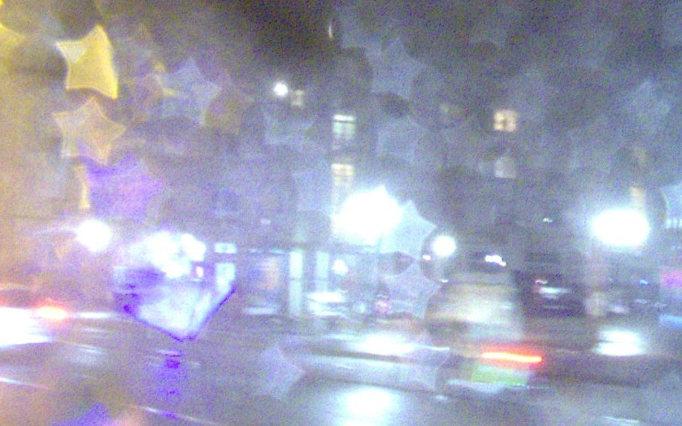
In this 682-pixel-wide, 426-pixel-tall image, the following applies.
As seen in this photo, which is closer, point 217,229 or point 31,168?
point 217,229

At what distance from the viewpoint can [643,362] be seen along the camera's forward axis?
14870mm

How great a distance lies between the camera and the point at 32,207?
52297 mm

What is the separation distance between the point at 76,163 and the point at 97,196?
7.49 feet

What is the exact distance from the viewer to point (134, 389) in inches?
527

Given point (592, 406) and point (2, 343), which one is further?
point (2, 343)

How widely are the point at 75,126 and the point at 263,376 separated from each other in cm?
4113

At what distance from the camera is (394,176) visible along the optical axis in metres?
49.9

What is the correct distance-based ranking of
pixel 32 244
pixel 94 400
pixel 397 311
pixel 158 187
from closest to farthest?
pixel 94 400, pixel 397 311, pixel 158 187, pixel 32 244

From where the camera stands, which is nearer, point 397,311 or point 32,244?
point 397,311

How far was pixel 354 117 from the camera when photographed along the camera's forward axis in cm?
4942

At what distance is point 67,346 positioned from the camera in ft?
52.9

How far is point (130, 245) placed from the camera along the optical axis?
44908 millimetres

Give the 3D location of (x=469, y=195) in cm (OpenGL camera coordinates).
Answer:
(817, 110, -5102)

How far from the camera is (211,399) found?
39.9 ft

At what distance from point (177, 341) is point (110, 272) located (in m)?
27.2

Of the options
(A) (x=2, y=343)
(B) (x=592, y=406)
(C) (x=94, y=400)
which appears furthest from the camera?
(A) (x=2, y=343)

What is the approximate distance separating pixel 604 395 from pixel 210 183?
36526mm

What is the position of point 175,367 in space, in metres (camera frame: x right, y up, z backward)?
(-3.62, -3.36, -18.62)

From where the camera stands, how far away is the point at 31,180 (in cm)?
5243

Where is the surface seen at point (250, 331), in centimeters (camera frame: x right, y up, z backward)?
(-303, -399, -2843)

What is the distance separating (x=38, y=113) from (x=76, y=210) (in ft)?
19.9

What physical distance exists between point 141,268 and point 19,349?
1172 inches
